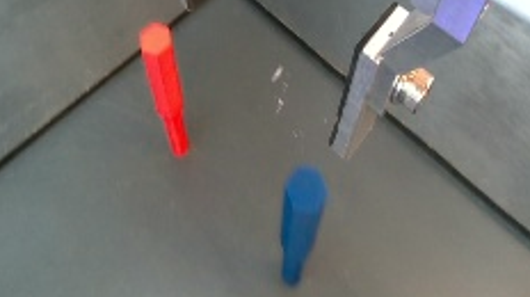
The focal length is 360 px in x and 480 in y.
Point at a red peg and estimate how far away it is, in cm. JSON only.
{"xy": [158, 58], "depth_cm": 23.9}
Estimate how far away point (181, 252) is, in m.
0.279
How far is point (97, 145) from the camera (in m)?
0.326
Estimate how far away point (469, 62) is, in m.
0.291
